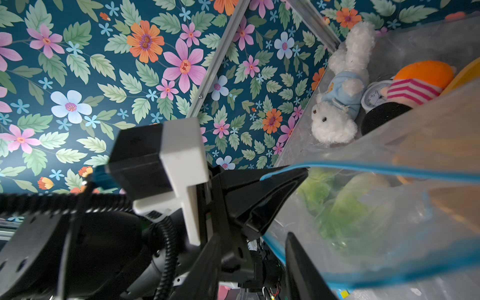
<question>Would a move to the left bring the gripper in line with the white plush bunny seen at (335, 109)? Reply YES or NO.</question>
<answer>NO</answer>
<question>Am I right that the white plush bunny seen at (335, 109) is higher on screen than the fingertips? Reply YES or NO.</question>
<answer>YES</answer>
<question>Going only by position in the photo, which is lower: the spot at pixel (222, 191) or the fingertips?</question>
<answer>the fingertips</answer>
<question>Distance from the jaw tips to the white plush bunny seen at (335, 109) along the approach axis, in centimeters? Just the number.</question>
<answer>37.5</answer>
